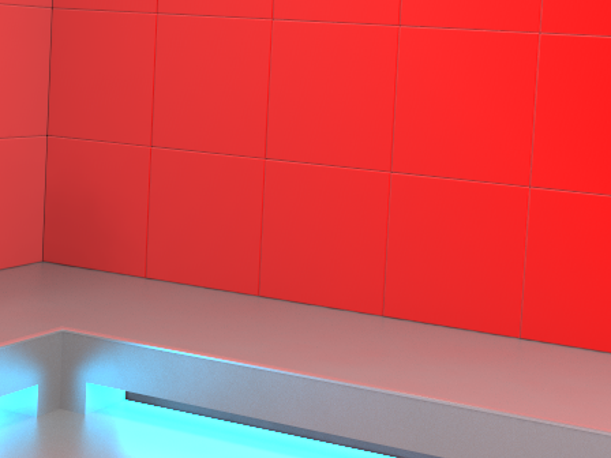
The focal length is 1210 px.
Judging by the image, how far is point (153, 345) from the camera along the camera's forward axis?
3.69 metres

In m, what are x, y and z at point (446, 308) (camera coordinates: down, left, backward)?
(0.27, -0.47, -4.07)

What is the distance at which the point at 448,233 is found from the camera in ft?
13.2

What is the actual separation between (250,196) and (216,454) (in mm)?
1164

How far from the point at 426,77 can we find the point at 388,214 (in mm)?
492

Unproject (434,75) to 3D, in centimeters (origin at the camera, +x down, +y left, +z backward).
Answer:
(-51, -43, -400)

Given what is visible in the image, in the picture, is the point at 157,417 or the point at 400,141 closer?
the point at 157,417

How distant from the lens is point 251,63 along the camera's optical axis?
435cm

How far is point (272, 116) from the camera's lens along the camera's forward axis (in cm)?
433

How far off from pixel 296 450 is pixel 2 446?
822mm

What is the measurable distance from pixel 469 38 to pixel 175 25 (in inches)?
46.3

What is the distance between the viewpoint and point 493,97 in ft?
12.8

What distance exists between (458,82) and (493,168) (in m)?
0.31

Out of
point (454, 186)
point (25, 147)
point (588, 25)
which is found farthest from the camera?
point (25, 147)

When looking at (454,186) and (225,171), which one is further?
(225,171)

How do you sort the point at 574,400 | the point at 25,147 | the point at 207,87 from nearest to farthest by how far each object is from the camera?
1. the point at 574,400
2. the point at 207,87
3. the point at 25,147

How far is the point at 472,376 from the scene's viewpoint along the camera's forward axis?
11.4 feet

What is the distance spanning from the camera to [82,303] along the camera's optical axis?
13.8ft

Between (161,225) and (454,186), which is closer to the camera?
(454,186)

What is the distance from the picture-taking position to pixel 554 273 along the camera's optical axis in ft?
12.7

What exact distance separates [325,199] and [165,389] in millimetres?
944

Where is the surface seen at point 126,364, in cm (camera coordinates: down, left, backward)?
(40, 53, -374)

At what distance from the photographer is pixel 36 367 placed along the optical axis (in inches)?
148
